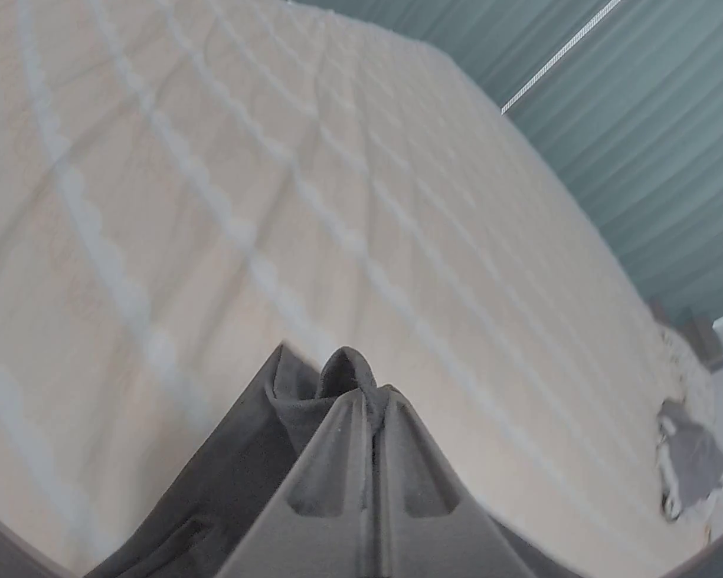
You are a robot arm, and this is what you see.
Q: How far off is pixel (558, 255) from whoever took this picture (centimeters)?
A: 53.3
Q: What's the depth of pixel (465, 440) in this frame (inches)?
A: 8.7
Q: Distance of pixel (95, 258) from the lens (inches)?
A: 5.1
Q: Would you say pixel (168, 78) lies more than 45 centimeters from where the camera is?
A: no
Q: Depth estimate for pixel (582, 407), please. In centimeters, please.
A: 34.4
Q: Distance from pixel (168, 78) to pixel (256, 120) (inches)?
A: 3.5
